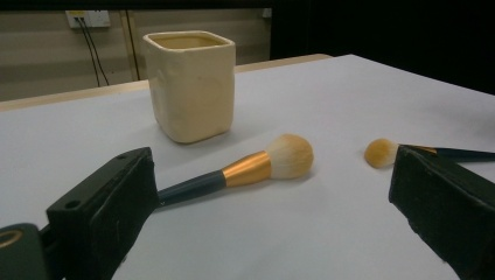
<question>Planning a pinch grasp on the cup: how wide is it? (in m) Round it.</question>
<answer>Roughly 0.09 m.</answer>
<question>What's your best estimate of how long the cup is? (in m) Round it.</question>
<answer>Roughly 0.13 m.</answer>
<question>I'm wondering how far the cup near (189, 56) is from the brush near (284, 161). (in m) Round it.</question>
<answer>Roughly 0.13 m.</answer>
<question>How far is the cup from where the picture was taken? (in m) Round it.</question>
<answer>Roughly 0.24 m.</answer>
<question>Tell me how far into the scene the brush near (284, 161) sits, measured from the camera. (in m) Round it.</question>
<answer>Roughly 0.24 m.</answer>
